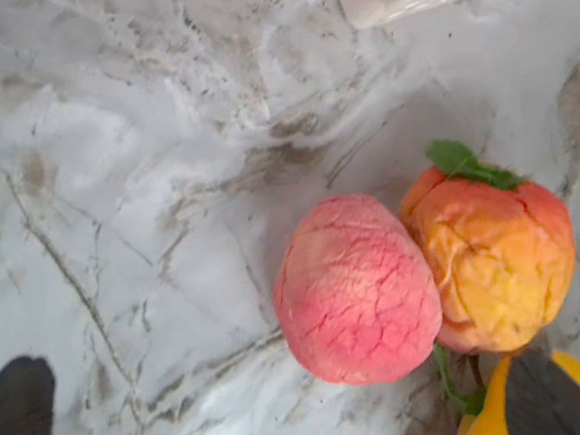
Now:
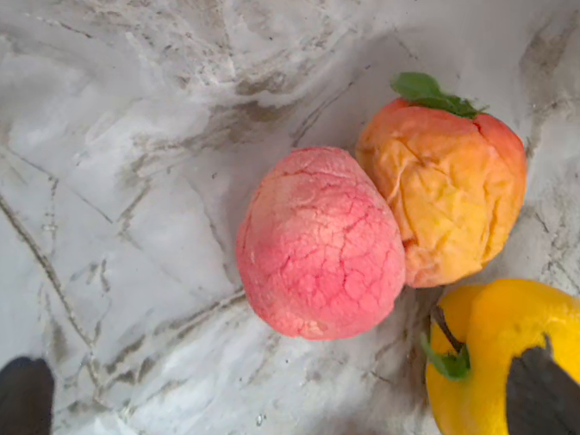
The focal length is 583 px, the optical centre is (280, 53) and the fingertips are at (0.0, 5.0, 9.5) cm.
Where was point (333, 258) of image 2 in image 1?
[369, 312]
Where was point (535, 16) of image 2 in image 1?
[574, 49]
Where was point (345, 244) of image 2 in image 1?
[379, 297]
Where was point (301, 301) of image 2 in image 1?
[341, 354]
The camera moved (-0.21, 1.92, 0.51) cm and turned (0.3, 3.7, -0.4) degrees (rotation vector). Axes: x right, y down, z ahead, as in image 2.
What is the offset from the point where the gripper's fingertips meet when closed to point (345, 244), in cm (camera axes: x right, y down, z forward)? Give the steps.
Match in image 1: (379, 297)
Lens distortion: small
Without the rotation = (379, 297) rotated by (-0.3, -3.7, 0.4) degrees = (339, 299)
Parallax in y = 299 - 244 = 55 px
Pixels from centre = 299 - 53 = 246 px
Depth = (focal length * move down - pixels from centre * move ahead) / parallax = (583 * 1.92 - 246 * 0.51) / 55 = (1119.36 - 125.46) / 55 = 993.9 / 55 = 18.1 cm
Right of the camera: about 2.0 cm
Down from the camera: about 5.5 cm
From the fingertips = (right, down, depth) - fingertips = (2.0, 5.5, 18.1) - (0.0, 5.0, 9.5) = (2.0, 0.5, 8.6) cm
Between the fingers? no
